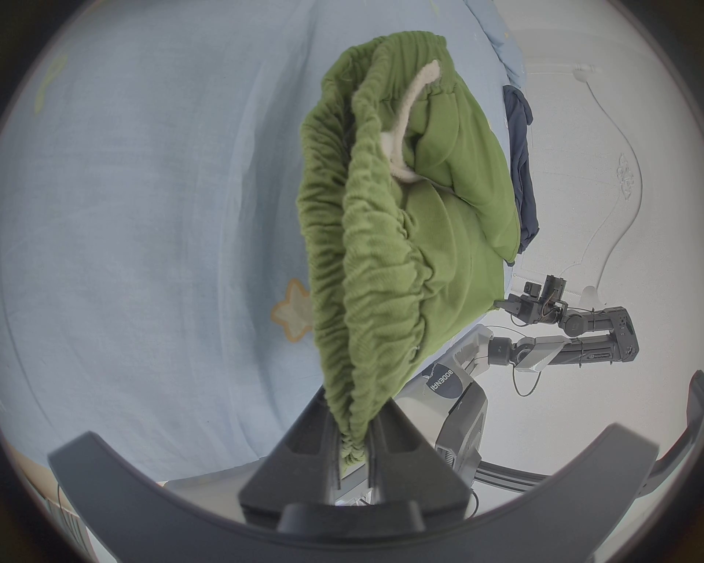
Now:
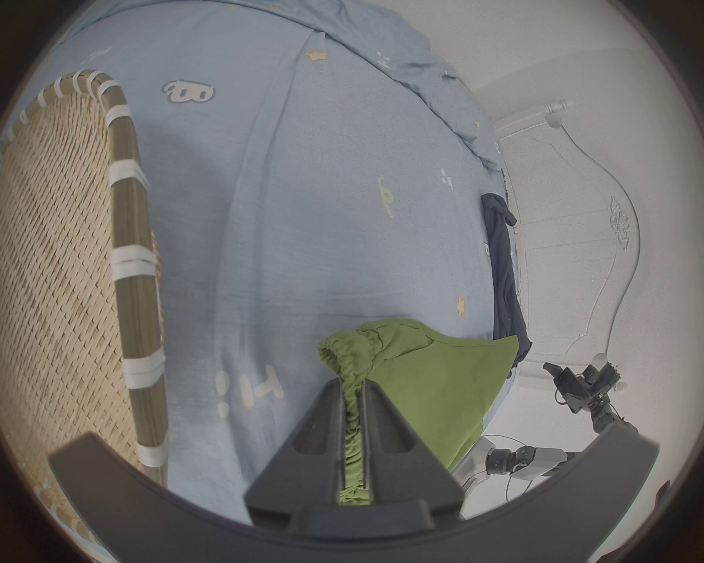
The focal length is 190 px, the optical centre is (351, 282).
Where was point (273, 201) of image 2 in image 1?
out of view
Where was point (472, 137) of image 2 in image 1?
[500, 42]
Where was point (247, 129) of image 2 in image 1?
out of view
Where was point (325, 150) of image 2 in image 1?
out of view
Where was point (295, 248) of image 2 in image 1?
out of view
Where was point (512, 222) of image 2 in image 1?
[528, 118]
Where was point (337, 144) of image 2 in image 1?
out of view
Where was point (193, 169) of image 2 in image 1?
out of view
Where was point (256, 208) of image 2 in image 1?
out of view
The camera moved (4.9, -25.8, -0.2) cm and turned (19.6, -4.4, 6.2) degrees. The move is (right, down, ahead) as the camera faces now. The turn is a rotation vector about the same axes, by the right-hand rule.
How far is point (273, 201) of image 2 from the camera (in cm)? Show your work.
Match in image 1: out of view, so can't triangulate
Depth ≈ 13.4 cm
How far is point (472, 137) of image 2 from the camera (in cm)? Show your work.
Match in image 1: (500, 42)
Lens distortion: too large to triangulate
Depth ≈ 42.7 cm
